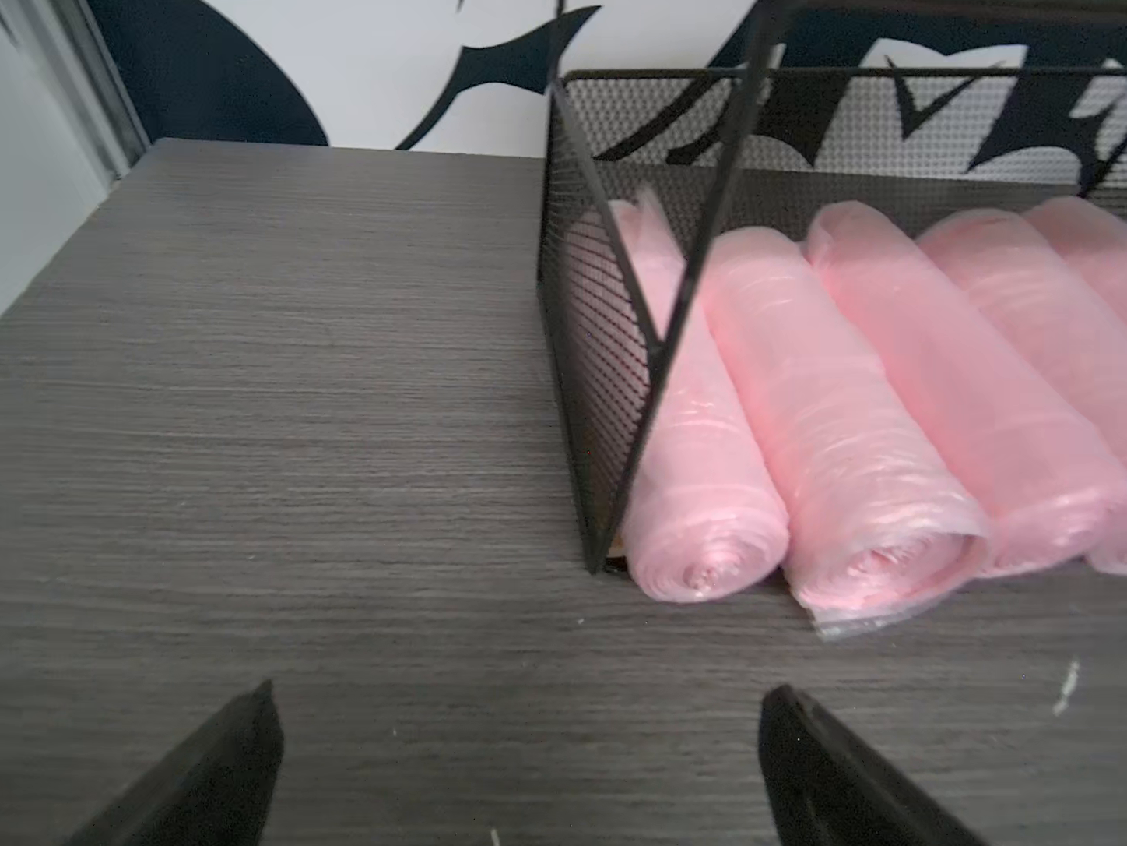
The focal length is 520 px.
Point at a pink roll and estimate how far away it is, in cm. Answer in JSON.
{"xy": [1027, 456], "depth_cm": 15.0}
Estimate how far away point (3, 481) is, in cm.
19.8
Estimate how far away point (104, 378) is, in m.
0.233
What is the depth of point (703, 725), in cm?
15.5
